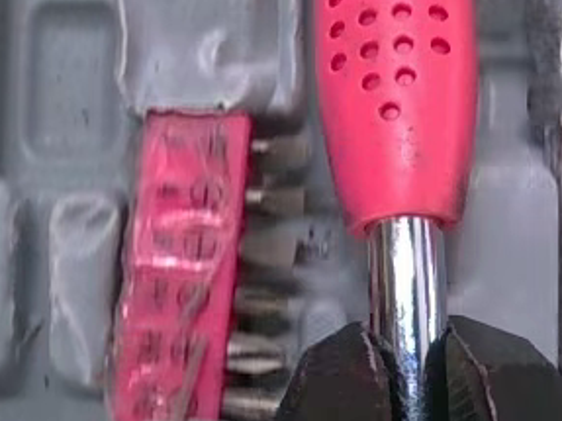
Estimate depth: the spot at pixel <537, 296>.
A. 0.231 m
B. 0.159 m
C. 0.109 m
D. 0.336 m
C

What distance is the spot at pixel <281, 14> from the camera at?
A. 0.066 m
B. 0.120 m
B

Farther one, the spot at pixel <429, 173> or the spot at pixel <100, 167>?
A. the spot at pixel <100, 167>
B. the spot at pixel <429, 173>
A

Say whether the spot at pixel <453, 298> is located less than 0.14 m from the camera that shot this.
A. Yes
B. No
A

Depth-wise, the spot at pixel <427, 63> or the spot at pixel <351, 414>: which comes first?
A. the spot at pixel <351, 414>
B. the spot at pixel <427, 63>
A

